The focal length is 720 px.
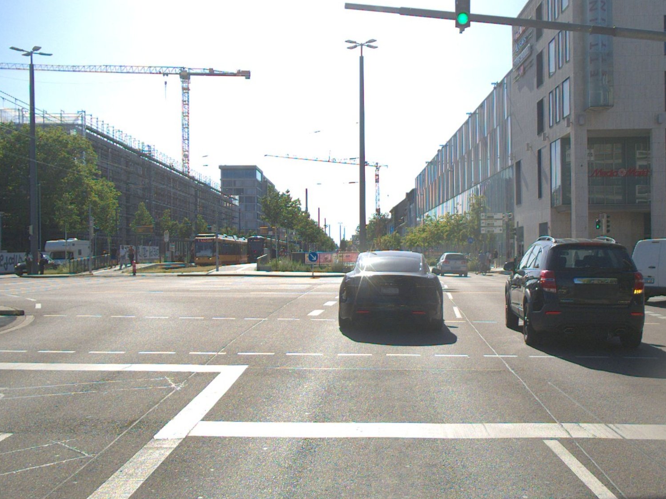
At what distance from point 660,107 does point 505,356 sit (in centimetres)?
4199

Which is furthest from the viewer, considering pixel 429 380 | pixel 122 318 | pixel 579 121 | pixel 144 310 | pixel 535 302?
pixel 579 121

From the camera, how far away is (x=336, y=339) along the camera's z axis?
1216cm

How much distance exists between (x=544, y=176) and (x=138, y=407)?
50509 millimetres

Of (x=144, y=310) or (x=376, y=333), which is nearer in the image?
(x=376, y=333)

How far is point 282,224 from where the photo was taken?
2520 inches

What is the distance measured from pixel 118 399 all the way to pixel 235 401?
46.6 inches

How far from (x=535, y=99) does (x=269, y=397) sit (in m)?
53.0

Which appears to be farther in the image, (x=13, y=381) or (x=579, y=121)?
(x=579, y=121)

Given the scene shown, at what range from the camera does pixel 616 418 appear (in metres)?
6.58

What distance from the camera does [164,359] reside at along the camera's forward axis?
394 inches

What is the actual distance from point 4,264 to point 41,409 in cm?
7889

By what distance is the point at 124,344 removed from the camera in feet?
37.4

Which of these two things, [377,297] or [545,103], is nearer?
[377,297]

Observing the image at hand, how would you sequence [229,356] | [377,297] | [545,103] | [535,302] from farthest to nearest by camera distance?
[545,103] → [377,297] → [535,302] → [229,356]

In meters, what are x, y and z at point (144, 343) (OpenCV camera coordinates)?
(-2.97, 1.42, 11.66)

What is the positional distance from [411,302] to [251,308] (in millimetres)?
6514

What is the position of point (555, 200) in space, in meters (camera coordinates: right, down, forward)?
(16.03, -3.40, 51.15)

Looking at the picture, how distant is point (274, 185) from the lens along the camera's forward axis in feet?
179

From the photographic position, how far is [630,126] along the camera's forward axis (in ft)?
152

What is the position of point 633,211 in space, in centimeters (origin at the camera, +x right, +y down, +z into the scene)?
(2234, -268, 5245)

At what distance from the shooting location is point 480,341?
1189cm

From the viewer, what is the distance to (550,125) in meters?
52.2
